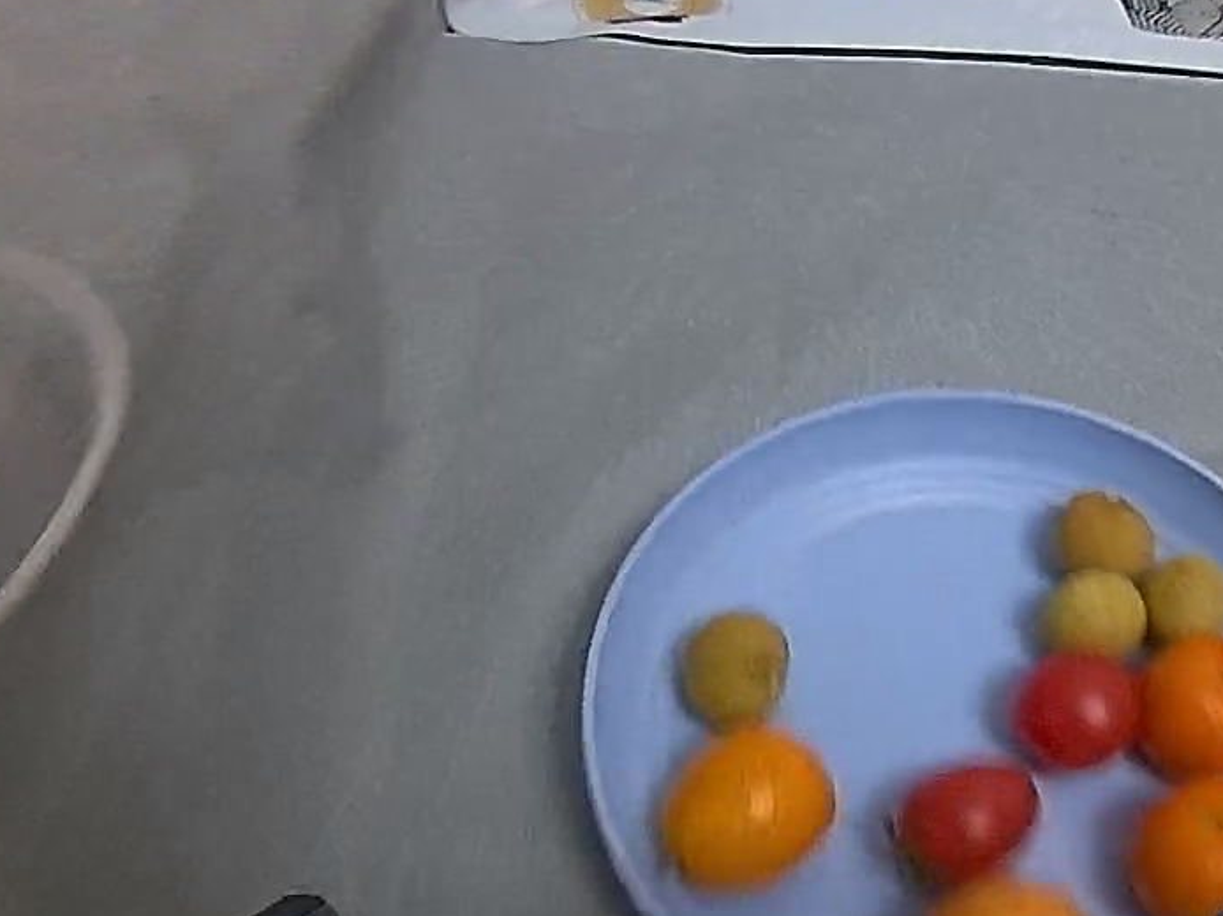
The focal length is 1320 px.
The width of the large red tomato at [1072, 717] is 0.030 m.
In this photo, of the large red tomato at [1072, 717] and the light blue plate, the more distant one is the light blue plate.
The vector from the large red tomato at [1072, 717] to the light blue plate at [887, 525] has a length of 0.078 m.
